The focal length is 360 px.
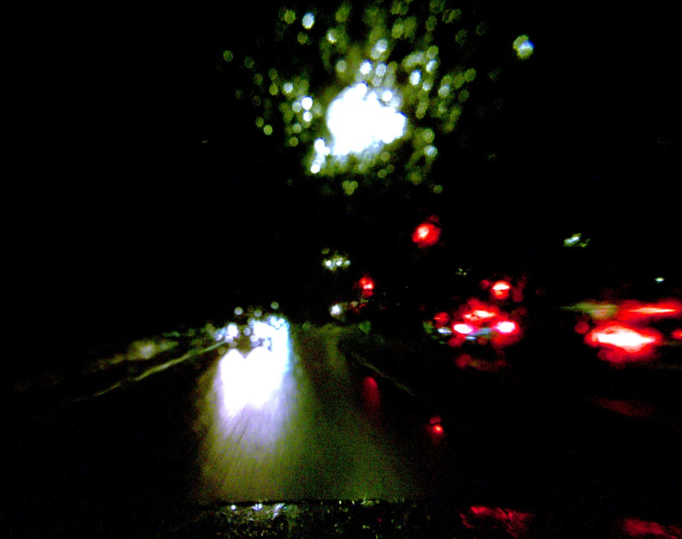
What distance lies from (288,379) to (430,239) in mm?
16470

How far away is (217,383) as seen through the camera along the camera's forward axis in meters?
8.50

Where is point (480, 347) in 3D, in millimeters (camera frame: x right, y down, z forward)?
(4455, 2622, 12198)

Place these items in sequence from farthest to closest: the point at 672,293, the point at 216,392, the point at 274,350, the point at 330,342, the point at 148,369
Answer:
the point at 672,293 > the point at 330,342 > the point at 274,350 > the point at 148,369 > the point at 216,392

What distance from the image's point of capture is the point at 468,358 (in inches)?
472

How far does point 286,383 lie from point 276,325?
1036 inches

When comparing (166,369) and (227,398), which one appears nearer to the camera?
(227,398)

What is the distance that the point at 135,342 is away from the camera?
36.8 ft

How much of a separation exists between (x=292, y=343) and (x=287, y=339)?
10.1 ft

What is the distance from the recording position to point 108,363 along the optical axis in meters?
9.26

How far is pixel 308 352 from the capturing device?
14.7 m

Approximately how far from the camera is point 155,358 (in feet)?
40.8

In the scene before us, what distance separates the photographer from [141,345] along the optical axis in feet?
38.8

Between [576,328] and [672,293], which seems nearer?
[576,328]

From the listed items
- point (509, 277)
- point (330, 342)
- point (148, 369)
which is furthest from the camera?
point (509, 277)

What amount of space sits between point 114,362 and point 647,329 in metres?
12.3

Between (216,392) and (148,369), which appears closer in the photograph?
(216,392)

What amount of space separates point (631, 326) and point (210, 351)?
15588mm

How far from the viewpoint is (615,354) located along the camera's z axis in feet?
21.7

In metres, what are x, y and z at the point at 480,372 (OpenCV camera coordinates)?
(3.43, 2.64, 9.34)

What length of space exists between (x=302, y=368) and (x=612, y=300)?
2735 inches

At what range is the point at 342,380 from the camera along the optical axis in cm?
848

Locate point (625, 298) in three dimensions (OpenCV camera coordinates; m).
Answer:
(44.19, 5.11, 63.05)
